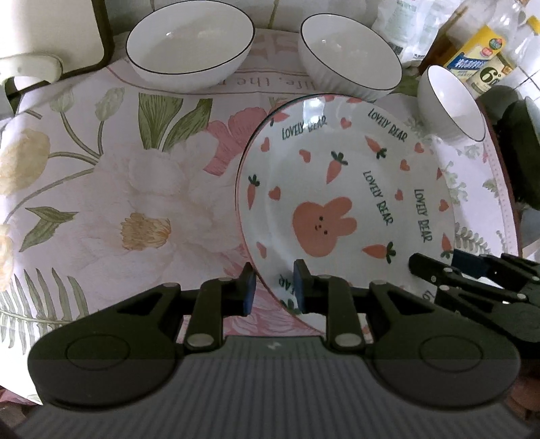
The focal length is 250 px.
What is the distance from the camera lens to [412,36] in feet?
0.777

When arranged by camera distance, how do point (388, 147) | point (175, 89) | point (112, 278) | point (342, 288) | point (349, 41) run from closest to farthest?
1. point (342, 288)
2. point (112, 278)
3. point (175, 89)
4. point (388, 147)
5. point (349, 41)

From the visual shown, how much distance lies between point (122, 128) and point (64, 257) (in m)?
0.135

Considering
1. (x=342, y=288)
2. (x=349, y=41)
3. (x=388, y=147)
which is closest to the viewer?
(x=342, y=288)

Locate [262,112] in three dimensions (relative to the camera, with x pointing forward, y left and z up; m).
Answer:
(0.239, 0.011, 0.097)

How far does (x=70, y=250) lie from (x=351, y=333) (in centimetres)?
23.4

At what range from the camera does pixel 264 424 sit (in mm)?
35

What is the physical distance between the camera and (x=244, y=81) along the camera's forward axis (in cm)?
24.4

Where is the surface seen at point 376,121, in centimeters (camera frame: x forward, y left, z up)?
(21.2, -9.7, 8.2)

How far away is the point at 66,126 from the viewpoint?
0.628 feet

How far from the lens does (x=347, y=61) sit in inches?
9.99

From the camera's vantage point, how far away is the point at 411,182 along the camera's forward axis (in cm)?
21.9

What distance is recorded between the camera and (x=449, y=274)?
0.462 ft

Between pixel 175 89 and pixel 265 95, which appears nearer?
pixel 175 89

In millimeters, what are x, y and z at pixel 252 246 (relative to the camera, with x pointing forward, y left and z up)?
(161, 13, -24)

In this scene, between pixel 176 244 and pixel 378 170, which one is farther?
pixel 378 170

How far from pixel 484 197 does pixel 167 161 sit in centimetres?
44.2

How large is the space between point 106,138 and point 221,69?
0.429 feet

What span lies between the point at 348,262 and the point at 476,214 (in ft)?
0.855

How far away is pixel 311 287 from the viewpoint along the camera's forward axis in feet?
0.341

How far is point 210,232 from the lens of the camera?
0.670 feet
